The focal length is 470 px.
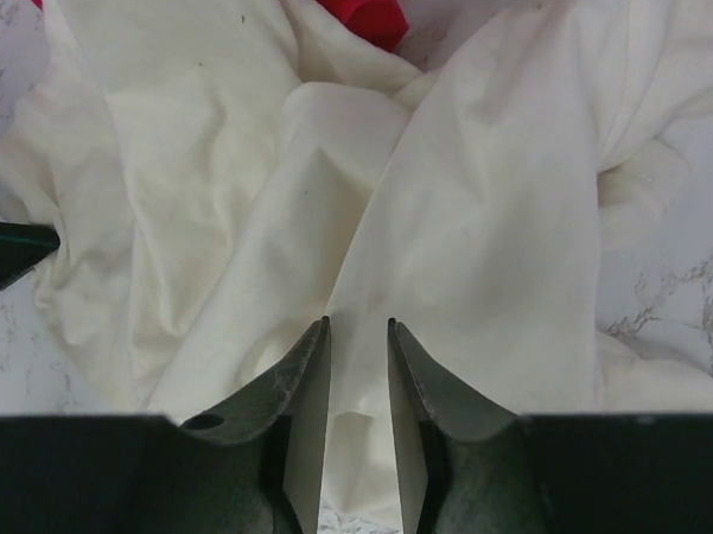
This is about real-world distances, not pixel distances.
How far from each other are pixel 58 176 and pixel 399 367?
0.843 ft

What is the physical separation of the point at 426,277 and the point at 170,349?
160mm

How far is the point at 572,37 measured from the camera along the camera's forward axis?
0.153m

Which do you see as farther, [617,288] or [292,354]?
[617,288]

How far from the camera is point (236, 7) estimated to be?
0.143 m

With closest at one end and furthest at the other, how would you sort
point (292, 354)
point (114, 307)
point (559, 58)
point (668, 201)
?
1. point (292, 354)
2. point (559, 58)
3. point (668, 201)
4. point (114, 307)

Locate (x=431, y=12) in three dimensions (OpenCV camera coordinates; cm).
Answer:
(3.4, -11.6, 21.1)

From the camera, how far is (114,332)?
0.270m

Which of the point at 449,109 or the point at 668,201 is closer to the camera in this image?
the point at 449,109

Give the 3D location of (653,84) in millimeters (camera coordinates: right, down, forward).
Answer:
(116, -71, 177)

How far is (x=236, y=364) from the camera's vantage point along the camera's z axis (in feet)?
0.528

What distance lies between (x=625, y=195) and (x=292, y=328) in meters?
0.150

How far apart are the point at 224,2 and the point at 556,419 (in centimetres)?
15.3

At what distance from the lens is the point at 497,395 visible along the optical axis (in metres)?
0.170

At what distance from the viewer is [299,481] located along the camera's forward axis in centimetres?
8.6

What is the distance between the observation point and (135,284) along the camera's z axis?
254mm

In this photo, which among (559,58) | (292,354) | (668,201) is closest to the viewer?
(292,354)

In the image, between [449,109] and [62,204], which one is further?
[62,204]

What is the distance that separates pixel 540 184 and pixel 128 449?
0.500 feet

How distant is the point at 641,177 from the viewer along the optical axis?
0.631 feet

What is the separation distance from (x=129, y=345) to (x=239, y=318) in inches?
5.35

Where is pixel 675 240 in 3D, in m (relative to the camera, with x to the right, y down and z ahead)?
(0.134, -0.011, 0.191)

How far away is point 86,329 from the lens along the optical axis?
0.275 m
